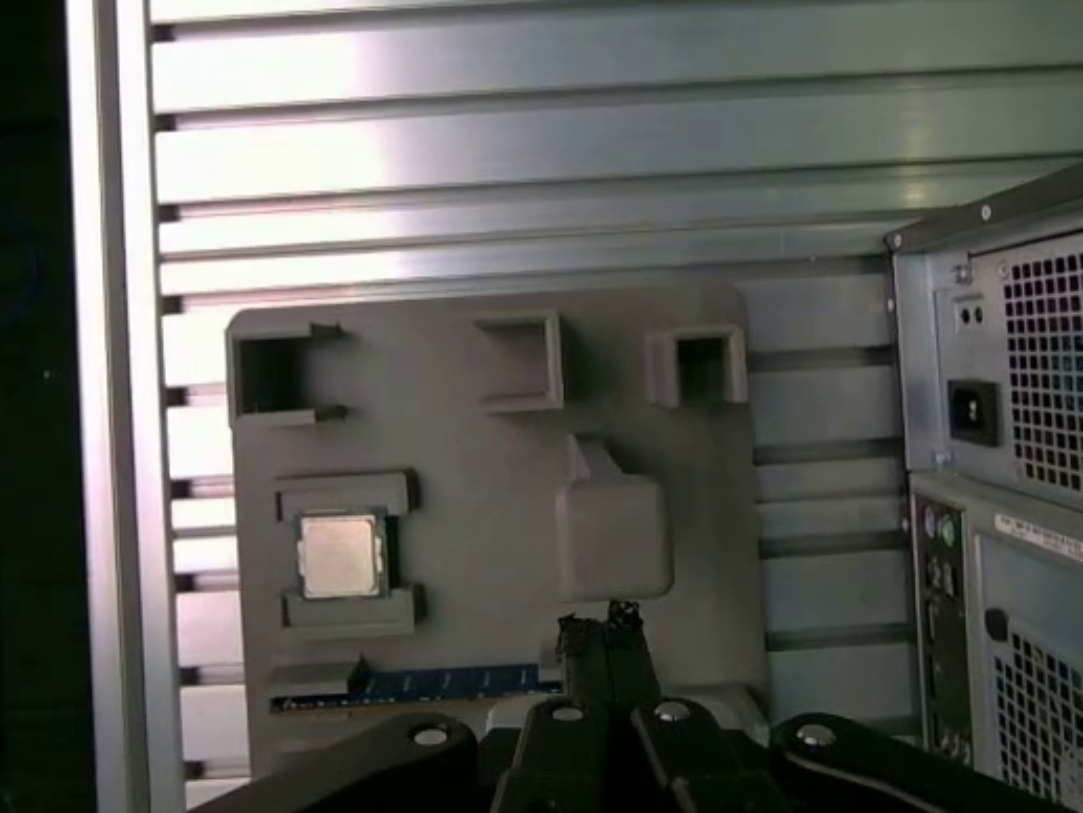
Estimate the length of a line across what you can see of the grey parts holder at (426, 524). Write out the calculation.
True size ≈ 21.7 cm
Opposite edges: (239, 542), (753, 512)
Size in the image = √((753 - 239)² + (542 - 512)²) = 515 px
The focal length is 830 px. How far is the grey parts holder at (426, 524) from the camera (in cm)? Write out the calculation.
Distance from the camera = focal length · true size / size in the image = 830 · 21.7 / 515 = 35.0 cm
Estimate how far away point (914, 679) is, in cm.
35.2
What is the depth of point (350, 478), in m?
0.34
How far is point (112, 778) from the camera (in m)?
0.35
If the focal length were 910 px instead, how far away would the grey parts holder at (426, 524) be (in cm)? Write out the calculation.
Distance from the camera = focal length · true size / size in the image = 910 · 21.7 / 515 = 38.3 cm
